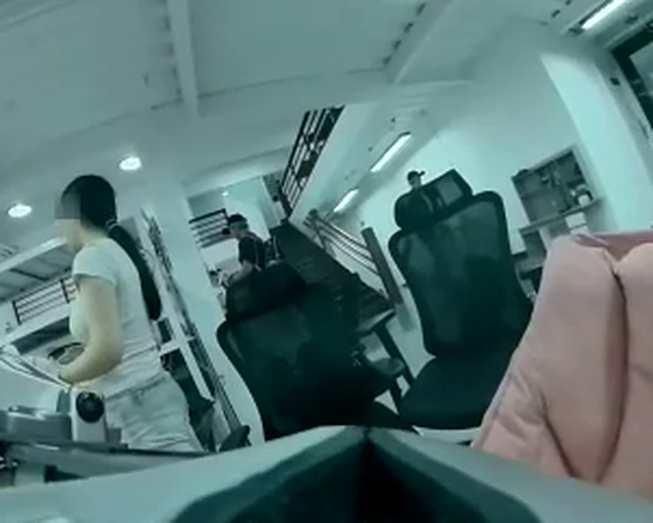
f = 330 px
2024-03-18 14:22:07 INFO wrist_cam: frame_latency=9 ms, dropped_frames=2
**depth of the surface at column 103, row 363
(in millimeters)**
738 mm

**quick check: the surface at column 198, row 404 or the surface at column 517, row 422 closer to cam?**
The surface at column 517, row 422

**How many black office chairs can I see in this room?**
Two black office chairs

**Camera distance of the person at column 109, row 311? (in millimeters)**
776 mm

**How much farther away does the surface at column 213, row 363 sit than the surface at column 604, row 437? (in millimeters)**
1928 mm

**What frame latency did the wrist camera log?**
The logged frame latency was 9 ms.

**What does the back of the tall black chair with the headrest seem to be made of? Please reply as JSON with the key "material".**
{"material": "mesh"}

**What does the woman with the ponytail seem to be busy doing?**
Working with her hands at a table

